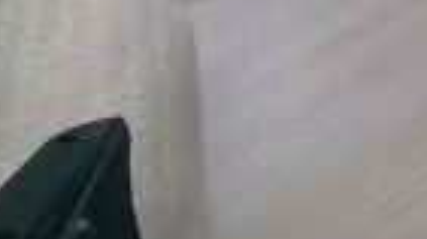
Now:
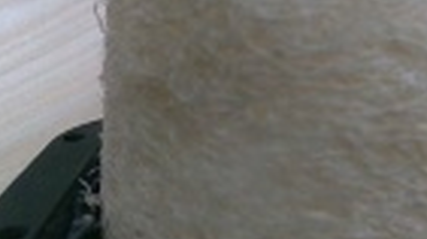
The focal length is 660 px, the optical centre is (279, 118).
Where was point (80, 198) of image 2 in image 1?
on the gripper
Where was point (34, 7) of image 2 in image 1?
out of view
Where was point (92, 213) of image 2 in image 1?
on the gripper
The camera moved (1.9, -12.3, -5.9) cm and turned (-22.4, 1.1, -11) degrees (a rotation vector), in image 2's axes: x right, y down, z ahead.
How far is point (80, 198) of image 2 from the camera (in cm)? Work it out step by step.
Match in image 1: it moves with the camera, so can't triangulate
Estimated depth ≈ 7.9 cm
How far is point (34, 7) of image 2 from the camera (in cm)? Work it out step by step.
Match in image 1: out of view, so can't triangulate
Estimated depth ≈ 22.6 cm
